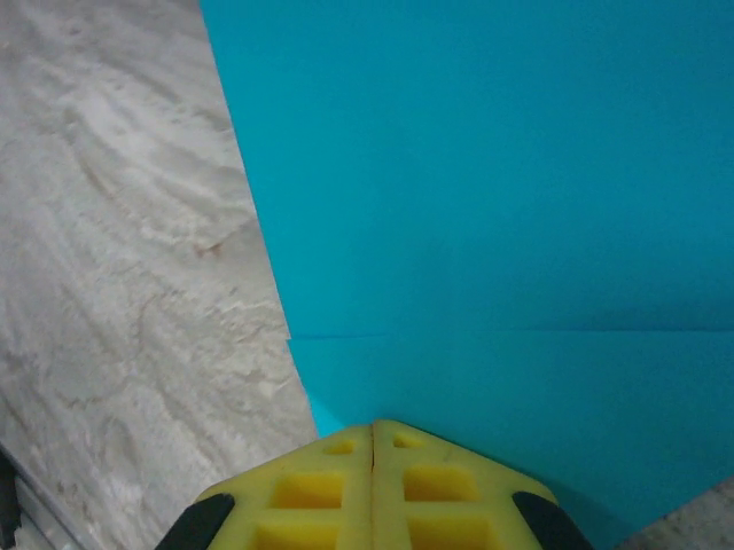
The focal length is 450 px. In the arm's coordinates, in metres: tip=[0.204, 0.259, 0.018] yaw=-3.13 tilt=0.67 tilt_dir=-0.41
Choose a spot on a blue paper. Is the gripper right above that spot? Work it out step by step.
Blue paper: at (617, 418)
Going straight down, the gripper lands at: (383, 436)
Offset right in the picture ~ 0.043 m
Offset up in the picture ~ 0.017 m
Picture right, in the arm's axes = (cos(yaw), sin(yaw)) = (cos(-3.13), sin(-3.13)) = (-1.000, -0.012)
Picture up, in the arm's axes = (-sin(yaw), cos(yaw)) = (0.012, -1.000)
Move = offset right * picture right + offset up * picture up = 0.043 * (-1.000, -0.012) + 0.017 * (0.012, -1.000) = (-0.043, -0.018) m
Target = tip + move = (0.204, 0.259) + (-0.043, -0.018) = (0.161, 0.241) m
Length of the move = sqrt((-0.043)**2 + (-0.018)**2) = 0.047 m
Lined up (within 0.02 m)? 0.047 >= 0.02, so no
